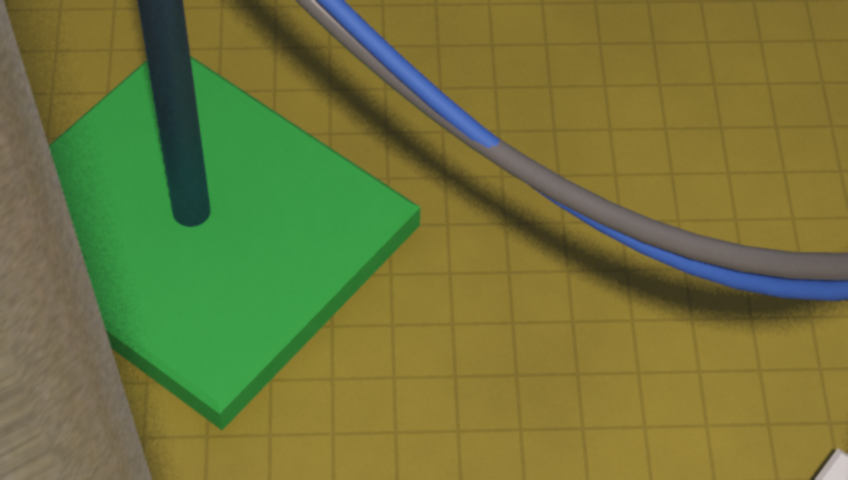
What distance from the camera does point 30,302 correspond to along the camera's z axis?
0.204 meters

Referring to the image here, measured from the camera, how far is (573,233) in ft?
2.009

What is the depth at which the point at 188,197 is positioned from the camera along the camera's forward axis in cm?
57.9

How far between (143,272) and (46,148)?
384mm

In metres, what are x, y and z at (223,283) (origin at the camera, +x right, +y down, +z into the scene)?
(-0.064, 0.014, 0.580)

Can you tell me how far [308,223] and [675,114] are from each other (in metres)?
0.141

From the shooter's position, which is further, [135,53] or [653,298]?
[135,53]

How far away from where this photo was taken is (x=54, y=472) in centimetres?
22.6

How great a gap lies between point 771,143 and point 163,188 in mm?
212

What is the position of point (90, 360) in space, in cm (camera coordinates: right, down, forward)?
(-4.1, 1.5, 22.5)

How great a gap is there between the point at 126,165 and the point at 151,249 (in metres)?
0.035

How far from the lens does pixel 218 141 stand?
612mm

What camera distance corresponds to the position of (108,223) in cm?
59.2

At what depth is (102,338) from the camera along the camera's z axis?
0.230 m

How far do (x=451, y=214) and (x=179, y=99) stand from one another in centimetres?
11.8

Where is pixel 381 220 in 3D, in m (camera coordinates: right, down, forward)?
(-0.014, -0.006, 0.595)

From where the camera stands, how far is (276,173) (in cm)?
60.5

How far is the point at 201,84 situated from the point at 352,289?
9.5cm

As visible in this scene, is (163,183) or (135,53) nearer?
(163,183)

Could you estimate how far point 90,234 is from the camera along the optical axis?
0.590 meters
